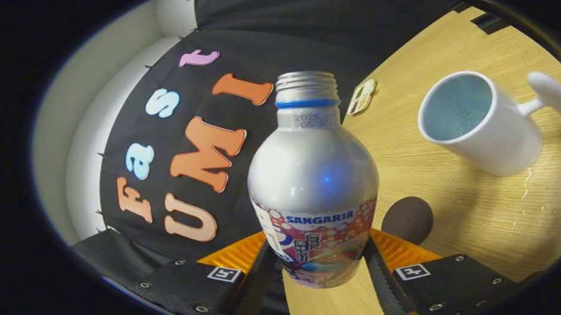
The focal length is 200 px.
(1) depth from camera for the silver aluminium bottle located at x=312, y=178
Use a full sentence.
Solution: From the lens, the silver aluminium bottle located at x=312, y=178 is about 7.2 cm away.
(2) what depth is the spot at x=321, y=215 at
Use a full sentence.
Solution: The distance between the lens and the spot at x=321, y=215 is 7.3 cm.
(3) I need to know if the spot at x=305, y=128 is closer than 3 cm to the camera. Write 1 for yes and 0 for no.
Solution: 0
